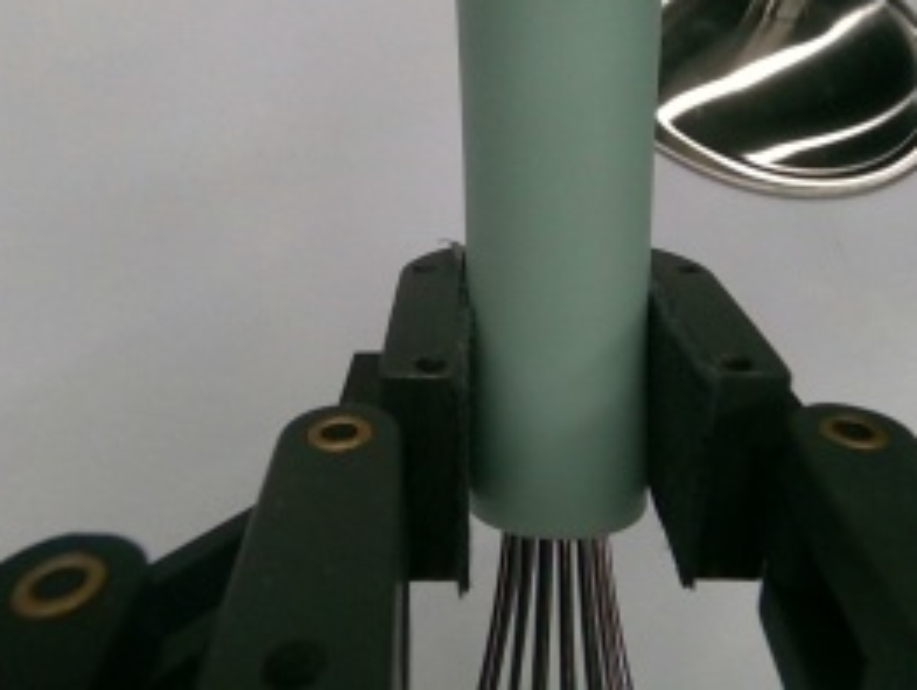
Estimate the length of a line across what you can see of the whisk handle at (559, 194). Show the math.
True size ≈ 2.1 cm
Edge pixels: (467, 194), (649, 194)
Size in pixels = 649 - 467 = 182 px
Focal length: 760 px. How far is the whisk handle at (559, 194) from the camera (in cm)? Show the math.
Depth = focal length × true size / size in pixels = 760 × 2.1 / 182 = 8.8 cm
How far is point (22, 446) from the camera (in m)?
0.20
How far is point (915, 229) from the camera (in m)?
0.26
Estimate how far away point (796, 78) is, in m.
0.28
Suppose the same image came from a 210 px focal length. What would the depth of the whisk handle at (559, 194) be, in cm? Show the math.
Depth = focal length × true size / size in pixels = 210 × 2.1 / 182 = 2.4 cm
